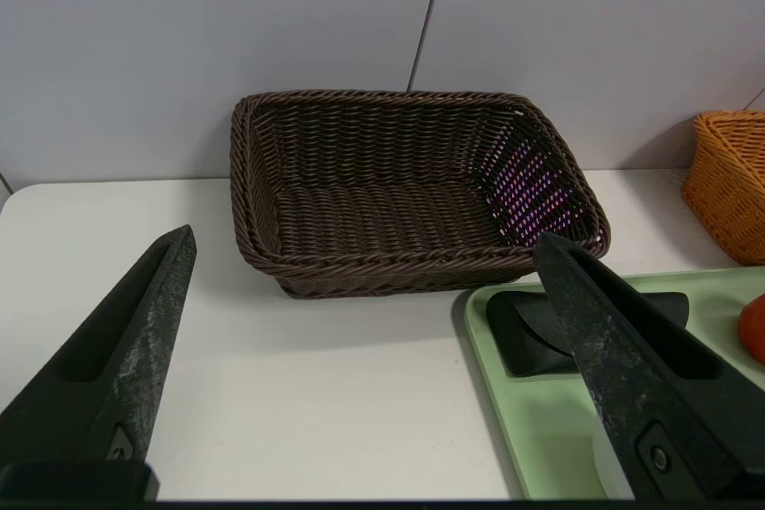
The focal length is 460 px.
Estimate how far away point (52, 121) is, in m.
0.42
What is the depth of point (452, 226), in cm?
46.9
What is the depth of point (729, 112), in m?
0.51
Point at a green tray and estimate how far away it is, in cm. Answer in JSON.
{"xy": [544, 404], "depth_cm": 37.0}
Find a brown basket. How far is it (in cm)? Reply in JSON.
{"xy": [402, 188], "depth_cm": 49.7}
